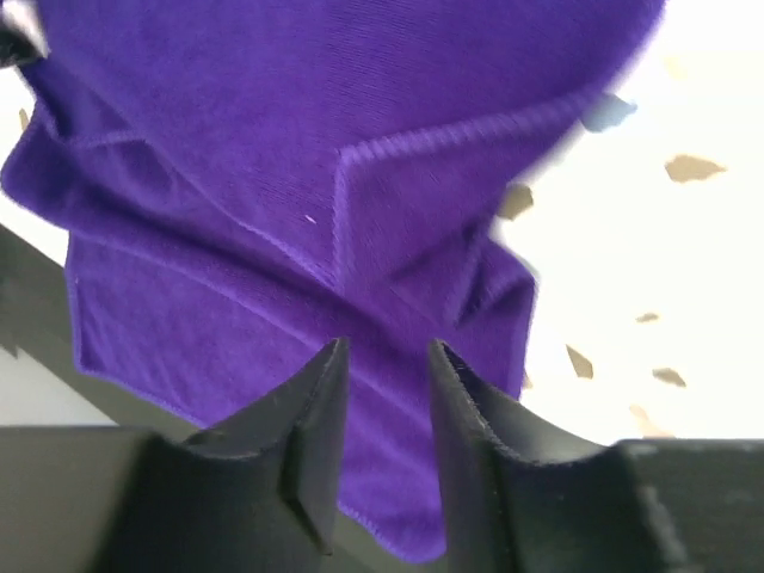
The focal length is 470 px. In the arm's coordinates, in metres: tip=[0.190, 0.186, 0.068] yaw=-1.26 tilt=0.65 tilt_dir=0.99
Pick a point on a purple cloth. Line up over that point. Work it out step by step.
Purple cloth: at (275, 176)
Spot straight below the gripper: (436, 301)
Offset right in the picture ≈ -0.072 m
Offset up in the picture ≈ 0.044 m
Picture right, in the arm's axes = (cos(yaw), sin(yaw)) = (cos(-1.26), sin(-1.26)) = (0.306, -0.952)
Picture up, in the arm's axes = (-sin(yaw), cos(yaw)) = (0.952, 0.306)
Move = offset right · picture right + offset up · picture up = -0.072 · (0.306, -0.952) + 0.044 · (0.952, 0.306) = (0.020, 0.082) m
Goal = tip + move = (0.190, 0.186) + (0.020, 0.082) = (0.210, 0.268) m
Distance to move = √(0.020² + 0.082²) = 0.084 m
Lined up before the move (within 0.02 m)? 0.084 ≥ 0.02, so no
